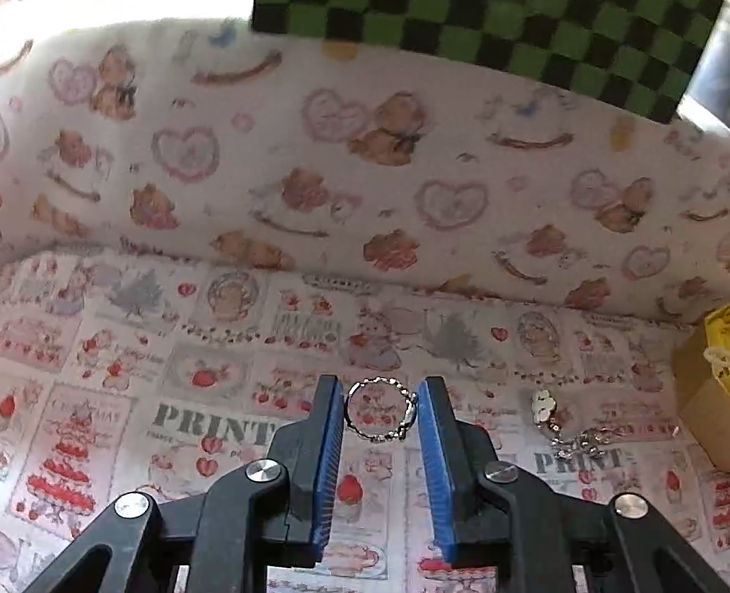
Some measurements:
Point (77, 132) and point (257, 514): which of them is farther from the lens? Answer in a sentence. It's point (77, 132).
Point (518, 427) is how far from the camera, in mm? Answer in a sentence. That's 199 mm.
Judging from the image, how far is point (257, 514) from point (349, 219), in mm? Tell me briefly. About 165 mm.
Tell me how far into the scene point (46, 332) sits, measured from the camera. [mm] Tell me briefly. Around 191 mm.
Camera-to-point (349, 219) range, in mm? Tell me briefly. About 216 mm from the camera.
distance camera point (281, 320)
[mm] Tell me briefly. Approximately 219 mm.
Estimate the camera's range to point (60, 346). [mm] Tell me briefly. Close to 186 mm.
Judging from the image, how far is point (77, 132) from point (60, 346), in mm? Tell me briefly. roughly 111 mm
